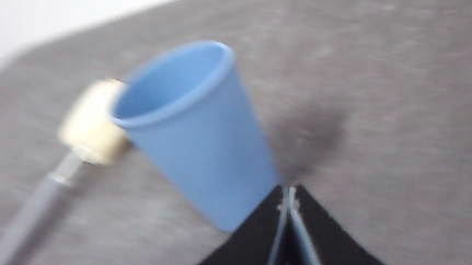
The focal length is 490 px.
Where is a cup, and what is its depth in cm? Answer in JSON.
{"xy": [184, 110], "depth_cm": 26.9}
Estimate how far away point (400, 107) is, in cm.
36.6
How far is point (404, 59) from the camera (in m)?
0.417
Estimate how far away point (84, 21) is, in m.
0.956
